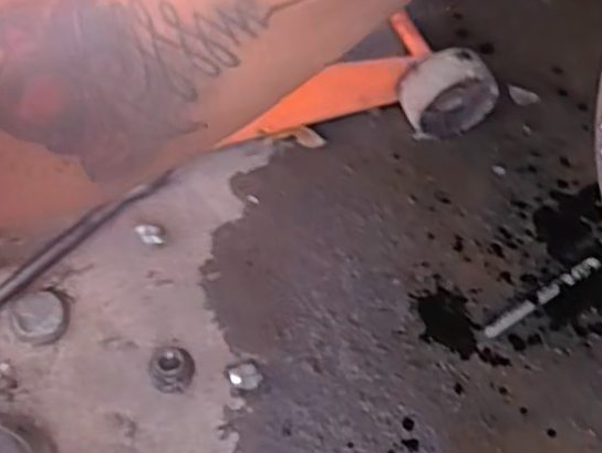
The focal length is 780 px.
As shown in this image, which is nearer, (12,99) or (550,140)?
(12,99)

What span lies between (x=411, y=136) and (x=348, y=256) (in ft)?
0.561

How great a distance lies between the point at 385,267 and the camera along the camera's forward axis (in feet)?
2.519

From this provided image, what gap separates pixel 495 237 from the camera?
79.7cm

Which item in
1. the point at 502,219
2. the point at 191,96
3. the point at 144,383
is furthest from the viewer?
the point at 502,219

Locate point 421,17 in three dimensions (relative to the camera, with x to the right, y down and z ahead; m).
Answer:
(0.153, -0.267, 1.002)

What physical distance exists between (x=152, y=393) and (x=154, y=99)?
0.487 meters

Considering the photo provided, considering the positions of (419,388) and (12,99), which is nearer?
(12,99)

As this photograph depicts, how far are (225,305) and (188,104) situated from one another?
508 mm

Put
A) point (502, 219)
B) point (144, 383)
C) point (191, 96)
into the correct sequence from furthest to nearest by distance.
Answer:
point (502, 219) > point (144, 383) > point (191, 96)

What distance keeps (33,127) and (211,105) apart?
0.059 m

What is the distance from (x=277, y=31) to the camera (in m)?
0.219

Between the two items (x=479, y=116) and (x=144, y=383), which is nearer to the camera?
(x=144, y=383)

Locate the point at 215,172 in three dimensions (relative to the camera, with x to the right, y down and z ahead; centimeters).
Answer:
(-9.0, -5.7, 81.7)

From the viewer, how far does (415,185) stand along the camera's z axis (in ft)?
2.706

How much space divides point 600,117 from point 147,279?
53.4 cm

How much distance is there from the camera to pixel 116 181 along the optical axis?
0.907 feet

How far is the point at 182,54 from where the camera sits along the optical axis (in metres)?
0.225

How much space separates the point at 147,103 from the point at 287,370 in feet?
1.604

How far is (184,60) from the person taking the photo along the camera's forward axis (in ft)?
0.742

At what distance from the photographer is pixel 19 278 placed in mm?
723

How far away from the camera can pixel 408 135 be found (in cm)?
85.5

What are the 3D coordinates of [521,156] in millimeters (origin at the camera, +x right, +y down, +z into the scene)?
(242, -76, 860)
